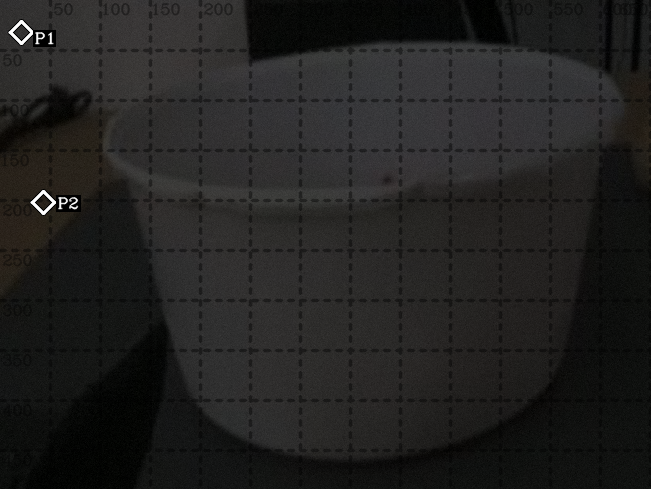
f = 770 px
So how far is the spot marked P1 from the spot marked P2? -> Approximately 12.1 inches.
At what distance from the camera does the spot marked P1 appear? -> Approximately 34.8 inches.
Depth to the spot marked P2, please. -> Approximately 24.9 inches.
